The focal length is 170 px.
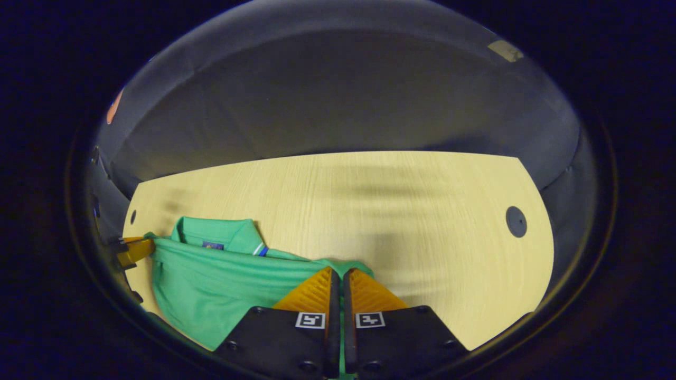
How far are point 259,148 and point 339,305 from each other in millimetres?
235

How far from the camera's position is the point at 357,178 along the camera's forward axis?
20.5 centimetres

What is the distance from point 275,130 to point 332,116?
7.6 cm

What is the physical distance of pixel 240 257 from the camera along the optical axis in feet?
0.47

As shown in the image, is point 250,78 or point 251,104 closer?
point 250,78

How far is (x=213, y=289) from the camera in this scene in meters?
0.12

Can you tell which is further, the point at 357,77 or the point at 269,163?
the point at 269,163

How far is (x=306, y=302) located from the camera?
84 millimetres

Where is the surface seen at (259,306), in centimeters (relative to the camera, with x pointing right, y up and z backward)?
(-4.4, -7.0, -6.6)

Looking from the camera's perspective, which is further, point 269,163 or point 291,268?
point 269,163

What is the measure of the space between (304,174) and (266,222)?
0.09m

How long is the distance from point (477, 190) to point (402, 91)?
6.88 inches

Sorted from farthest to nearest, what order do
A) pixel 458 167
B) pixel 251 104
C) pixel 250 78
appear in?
pixel 458 167
pixel 251 104
pixel 250 78

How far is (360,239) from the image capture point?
0.16 metres

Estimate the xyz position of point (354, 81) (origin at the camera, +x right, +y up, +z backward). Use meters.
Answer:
(0.015, 0.127, -0.132)

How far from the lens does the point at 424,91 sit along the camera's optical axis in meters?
0.13

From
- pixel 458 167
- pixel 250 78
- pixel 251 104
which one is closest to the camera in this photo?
pixel 250 78

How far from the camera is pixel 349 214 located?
0.18 metres

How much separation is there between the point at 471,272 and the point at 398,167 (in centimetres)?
17.2

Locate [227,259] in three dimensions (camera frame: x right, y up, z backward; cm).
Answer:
(-11.9, -8.0, -14.1)

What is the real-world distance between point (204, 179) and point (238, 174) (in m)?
0.09

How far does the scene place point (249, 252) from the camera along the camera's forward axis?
0.498 ft

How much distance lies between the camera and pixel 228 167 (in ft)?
0.79
